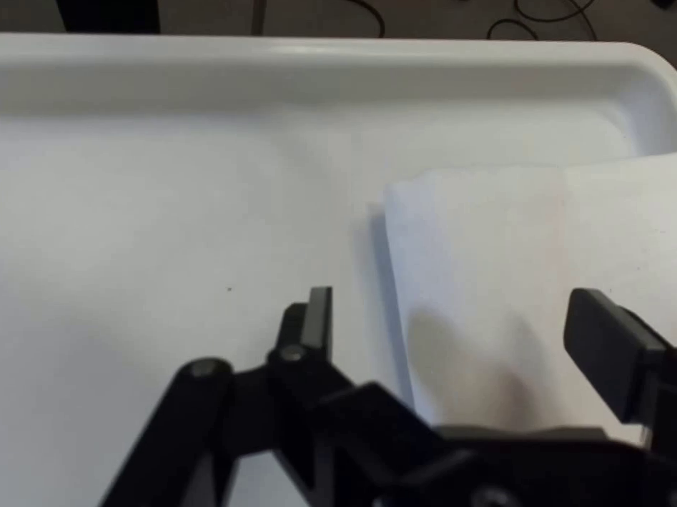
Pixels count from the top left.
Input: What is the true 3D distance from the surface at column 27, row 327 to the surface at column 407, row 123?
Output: Around 0.168 metres.
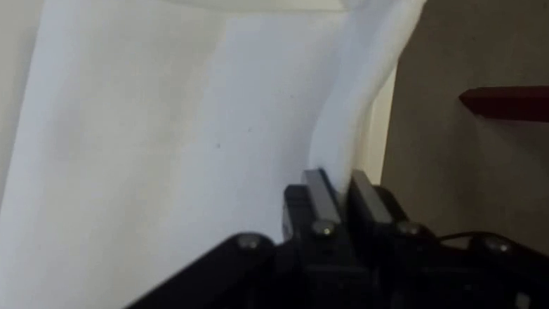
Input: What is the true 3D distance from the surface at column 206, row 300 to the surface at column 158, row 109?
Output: Around 0.150 metres.
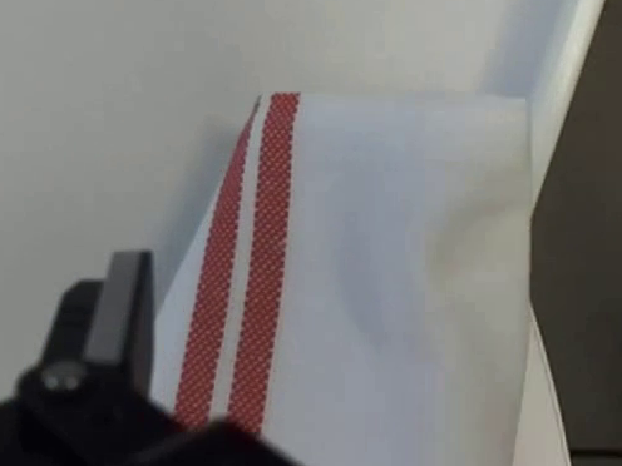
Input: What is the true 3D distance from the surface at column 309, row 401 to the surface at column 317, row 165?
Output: Around 0.069 metres.
